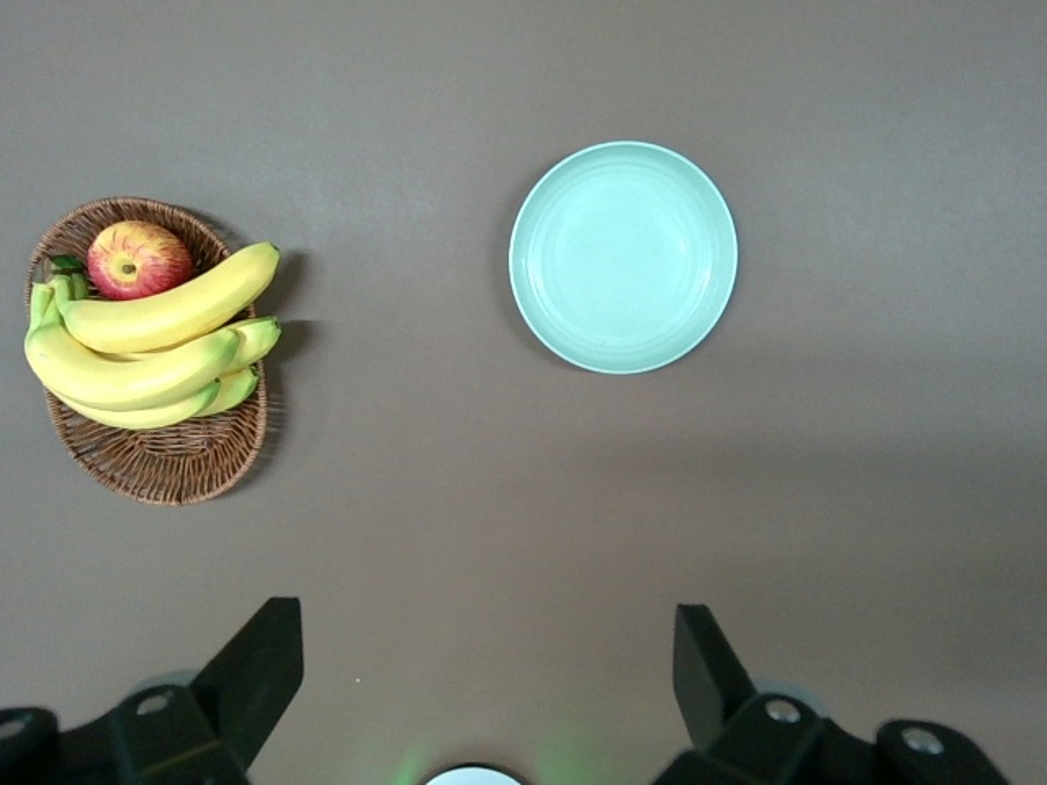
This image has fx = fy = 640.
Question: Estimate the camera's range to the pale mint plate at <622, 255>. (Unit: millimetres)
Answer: I'd say 569 millimetres.

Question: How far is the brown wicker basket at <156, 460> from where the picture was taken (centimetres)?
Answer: I'd estimate 60.7 centimetres.

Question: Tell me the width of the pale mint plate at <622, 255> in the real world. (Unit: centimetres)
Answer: About 19.9 centimetres across.

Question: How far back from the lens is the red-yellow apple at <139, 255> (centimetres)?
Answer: About 51.1 centimetres.

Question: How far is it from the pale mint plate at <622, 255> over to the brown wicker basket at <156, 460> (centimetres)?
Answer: approx 48.3 centimetres

